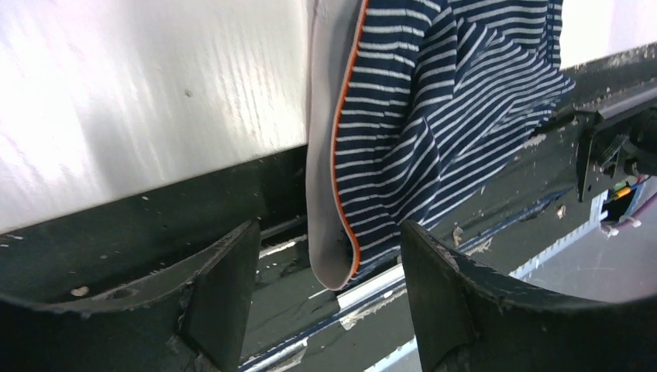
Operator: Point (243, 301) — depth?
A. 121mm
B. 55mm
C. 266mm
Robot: A
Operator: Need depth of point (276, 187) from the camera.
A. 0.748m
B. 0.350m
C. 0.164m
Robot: C
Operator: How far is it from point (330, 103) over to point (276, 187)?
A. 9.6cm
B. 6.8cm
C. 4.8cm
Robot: C
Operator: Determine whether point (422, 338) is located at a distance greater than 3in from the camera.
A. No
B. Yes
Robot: B
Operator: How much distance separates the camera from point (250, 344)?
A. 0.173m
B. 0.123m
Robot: A
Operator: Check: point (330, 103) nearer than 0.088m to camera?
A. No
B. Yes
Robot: A
